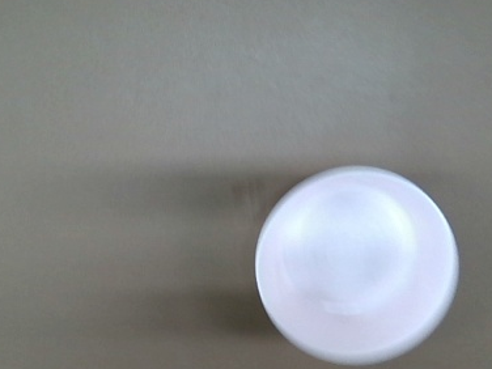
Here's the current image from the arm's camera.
Quick check: width of the plain white plastic bowl?
approx. 132 mm

